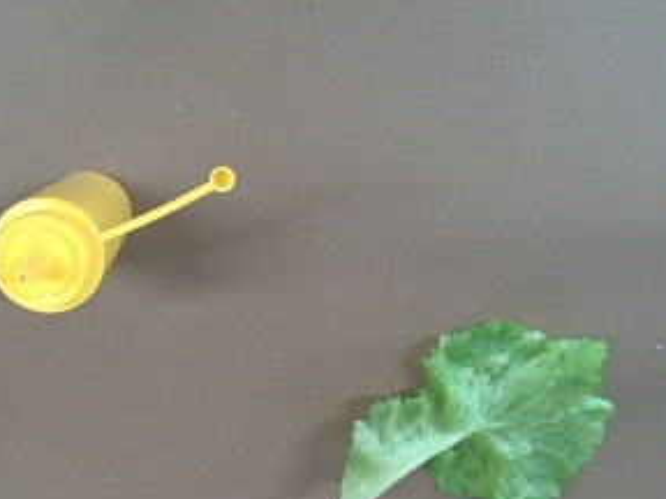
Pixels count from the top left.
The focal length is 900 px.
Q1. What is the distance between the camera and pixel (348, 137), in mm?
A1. 496 mm

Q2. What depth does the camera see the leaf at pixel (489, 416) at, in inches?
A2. 20.2 in

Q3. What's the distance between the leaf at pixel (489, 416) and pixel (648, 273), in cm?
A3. 12.0 cm

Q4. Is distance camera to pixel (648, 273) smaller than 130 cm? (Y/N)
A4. Y

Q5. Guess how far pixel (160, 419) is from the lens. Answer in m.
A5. 0.507 m

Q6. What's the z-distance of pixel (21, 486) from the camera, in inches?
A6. 19.7 in

